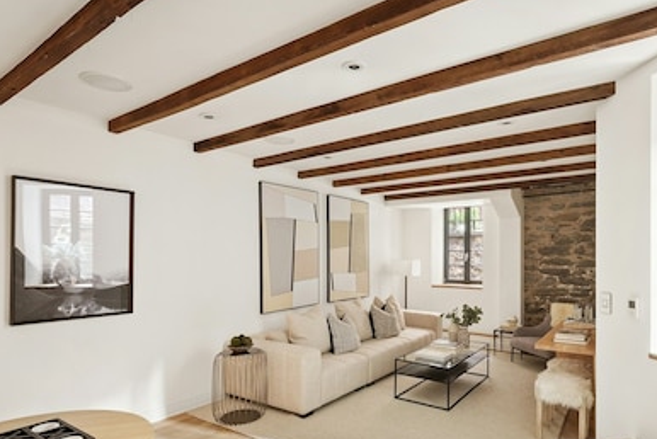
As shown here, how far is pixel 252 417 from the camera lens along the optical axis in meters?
3.56

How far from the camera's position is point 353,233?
5.91 m

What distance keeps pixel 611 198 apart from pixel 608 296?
0.63 m

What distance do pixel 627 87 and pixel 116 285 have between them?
3789 mm

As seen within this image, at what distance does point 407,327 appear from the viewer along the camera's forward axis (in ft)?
19.0

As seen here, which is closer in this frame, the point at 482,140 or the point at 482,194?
the point at 482,140

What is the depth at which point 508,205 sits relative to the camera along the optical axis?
19.5 ft

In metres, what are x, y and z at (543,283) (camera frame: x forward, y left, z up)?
(5.81, -3.29, -0.98)

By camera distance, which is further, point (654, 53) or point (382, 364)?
point (382, 364)

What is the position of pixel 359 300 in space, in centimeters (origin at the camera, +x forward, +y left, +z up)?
(593, -50, -122)

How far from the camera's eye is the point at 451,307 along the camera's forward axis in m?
7.30

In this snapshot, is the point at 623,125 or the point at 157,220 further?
the point at 157,220

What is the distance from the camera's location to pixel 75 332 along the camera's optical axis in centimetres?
315

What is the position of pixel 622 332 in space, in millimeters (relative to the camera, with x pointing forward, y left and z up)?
(2240, -1795, -690)

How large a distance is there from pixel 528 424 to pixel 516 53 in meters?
2.86

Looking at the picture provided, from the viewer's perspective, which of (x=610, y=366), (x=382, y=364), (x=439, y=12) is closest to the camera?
(x=439, y=12)

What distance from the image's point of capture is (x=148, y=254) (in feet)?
11.9

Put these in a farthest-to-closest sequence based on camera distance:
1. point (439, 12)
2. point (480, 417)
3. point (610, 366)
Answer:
1. point (480, 417)
2. point (610, 366)
3. point (439, 12)

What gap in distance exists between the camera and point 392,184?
5.78 meters

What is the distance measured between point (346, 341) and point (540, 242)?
3.53m

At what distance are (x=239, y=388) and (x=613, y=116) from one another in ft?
12.2

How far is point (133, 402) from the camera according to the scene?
134 inches

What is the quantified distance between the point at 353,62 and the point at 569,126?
197 centimetres
